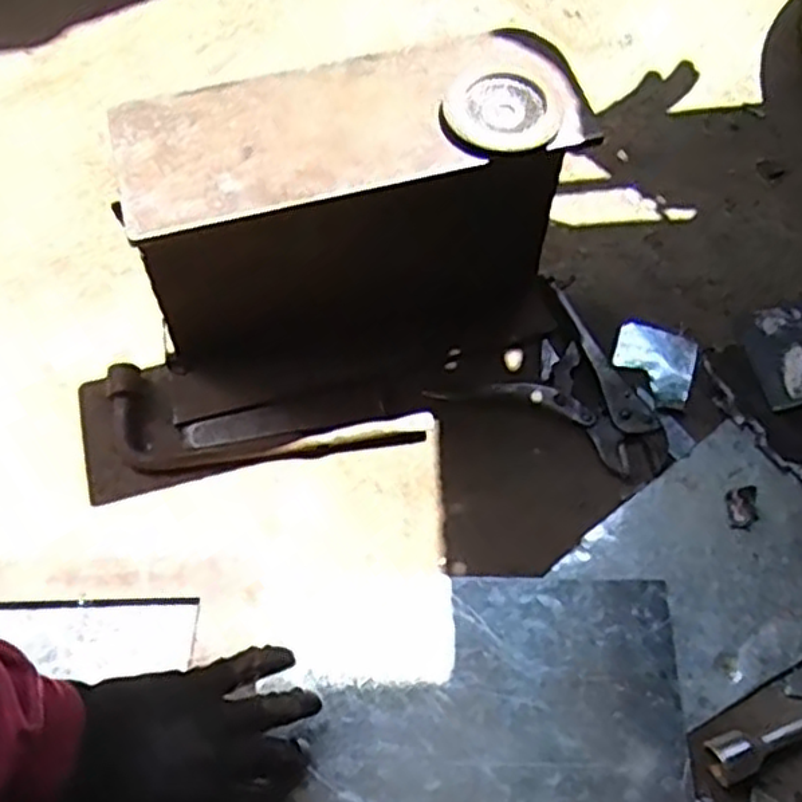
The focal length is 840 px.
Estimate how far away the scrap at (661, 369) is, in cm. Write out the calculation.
Edge pixels: (612, 356), (693, 376)
Actual size ≈ 7.7 cm
Size in the image = √((693 - 612)² + (376 - 356)²) = 83 px
Distance from the camera = focal length × actual size / size in the image = 840 × 7.7 / 83 = 77.9 cm
